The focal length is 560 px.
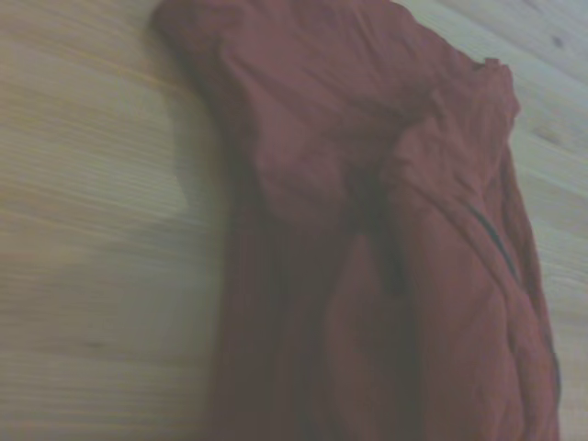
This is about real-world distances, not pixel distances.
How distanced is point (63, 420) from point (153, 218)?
9.5 cm

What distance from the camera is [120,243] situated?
0.252m

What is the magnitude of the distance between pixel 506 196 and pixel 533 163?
0.083 metres

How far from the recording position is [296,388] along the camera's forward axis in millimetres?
251

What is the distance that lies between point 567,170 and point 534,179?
0.056 meters

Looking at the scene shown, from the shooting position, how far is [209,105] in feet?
1.020

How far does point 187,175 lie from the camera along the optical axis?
28.6cm

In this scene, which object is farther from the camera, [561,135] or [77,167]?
[561,135]

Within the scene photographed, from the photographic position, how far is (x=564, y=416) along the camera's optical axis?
36.1cm

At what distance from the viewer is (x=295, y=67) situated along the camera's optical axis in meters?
0.347

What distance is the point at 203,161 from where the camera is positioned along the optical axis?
11.58 inches

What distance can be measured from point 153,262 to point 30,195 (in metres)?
0.058

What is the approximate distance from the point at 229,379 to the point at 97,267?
0.247 feet

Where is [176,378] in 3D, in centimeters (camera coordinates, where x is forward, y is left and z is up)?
(24.1, 4.9, -6.6)

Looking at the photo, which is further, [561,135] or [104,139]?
[561,135]

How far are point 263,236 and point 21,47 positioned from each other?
5.66 inches

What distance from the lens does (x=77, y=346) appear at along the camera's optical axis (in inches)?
8.87

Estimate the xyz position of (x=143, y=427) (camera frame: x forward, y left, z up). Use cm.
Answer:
(22.6, 5.9, -8.1)

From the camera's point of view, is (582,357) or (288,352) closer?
(288,352)

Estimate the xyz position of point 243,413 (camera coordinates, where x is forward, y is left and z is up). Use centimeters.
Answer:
(24.7, 2.1, -8.3)

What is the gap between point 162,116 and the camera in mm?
291
